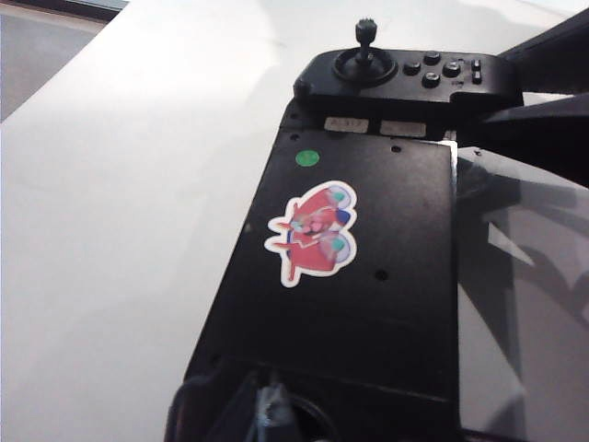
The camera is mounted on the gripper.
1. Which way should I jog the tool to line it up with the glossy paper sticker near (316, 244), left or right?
Should be right.
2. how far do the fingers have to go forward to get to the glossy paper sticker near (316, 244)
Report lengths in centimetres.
Approximately 6.6cm.
